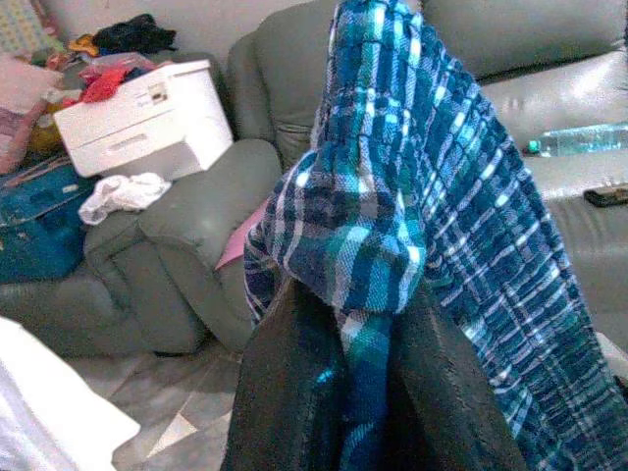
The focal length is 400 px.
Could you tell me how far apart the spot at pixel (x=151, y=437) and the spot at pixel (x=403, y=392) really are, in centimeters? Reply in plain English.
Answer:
Taking depth into account, the spot at pixel (x=151, y=437) and the spot at pixel (x=403, y=392) are 120.6 cm apart.
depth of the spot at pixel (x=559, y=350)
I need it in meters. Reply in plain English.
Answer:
From the viewpoint of this photo, the spot at pixel (x=559, y=350) is 0.165 m away.
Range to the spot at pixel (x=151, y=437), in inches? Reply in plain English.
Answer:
The spot at pixel (x=151, y=437) appears at a camera distance of 41.3 in.
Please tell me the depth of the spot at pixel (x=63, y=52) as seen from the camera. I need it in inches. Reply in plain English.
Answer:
The distance between the lens and the spot at pixel (x=63, y=52) is 50.4 in.
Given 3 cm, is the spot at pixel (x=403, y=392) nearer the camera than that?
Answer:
No.
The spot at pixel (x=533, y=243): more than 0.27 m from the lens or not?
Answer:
No.
